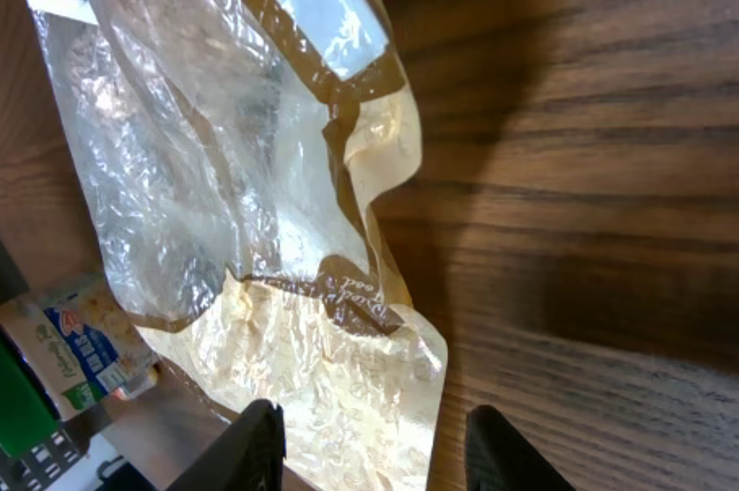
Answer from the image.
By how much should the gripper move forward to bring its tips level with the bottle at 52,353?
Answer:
0.130 meters
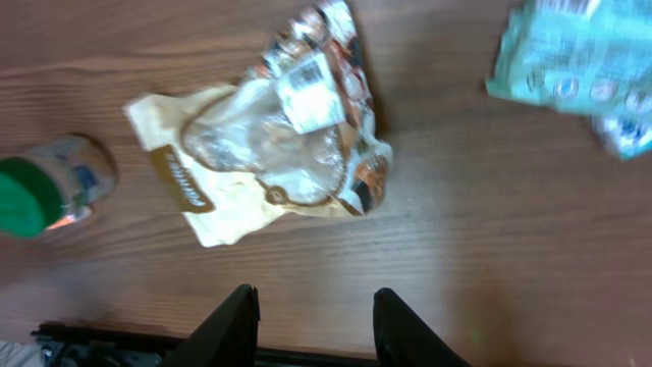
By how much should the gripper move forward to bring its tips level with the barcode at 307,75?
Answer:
0.167 meters
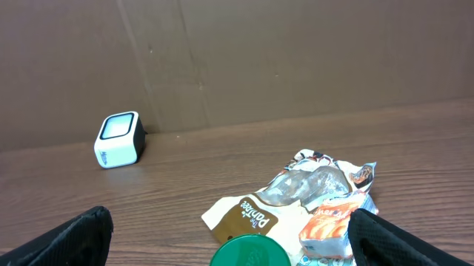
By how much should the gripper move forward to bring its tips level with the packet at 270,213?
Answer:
0.153 meters
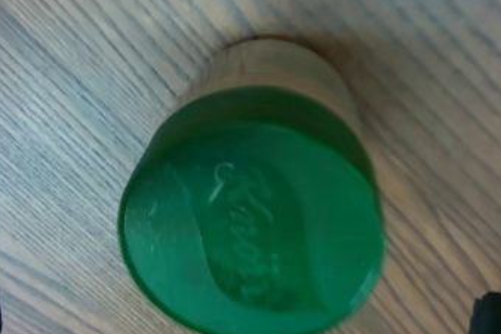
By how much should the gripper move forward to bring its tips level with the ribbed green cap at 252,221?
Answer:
0.022 meters
